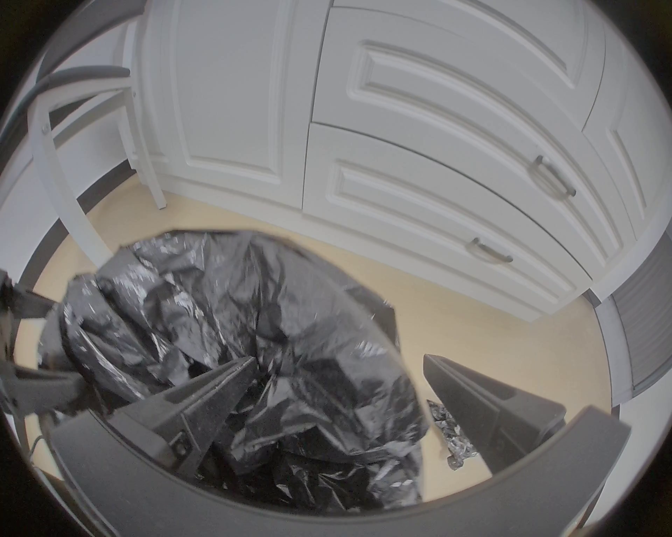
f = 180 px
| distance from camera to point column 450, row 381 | 6.5 cm. |
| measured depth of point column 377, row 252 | 42.2 cm. |
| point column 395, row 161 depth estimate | 25.4 cm. |
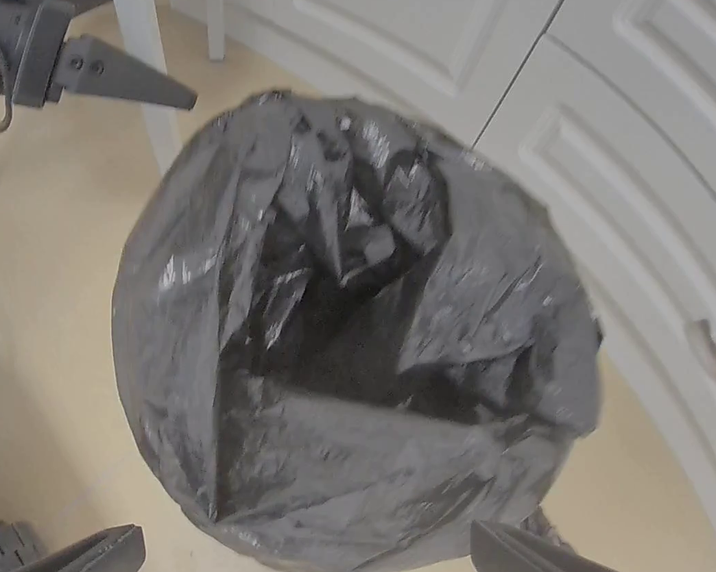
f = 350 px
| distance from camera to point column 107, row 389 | 30.8 cm. |
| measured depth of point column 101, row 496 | 25.6 cm. |
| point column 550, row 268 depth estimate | 16.0 cm. |
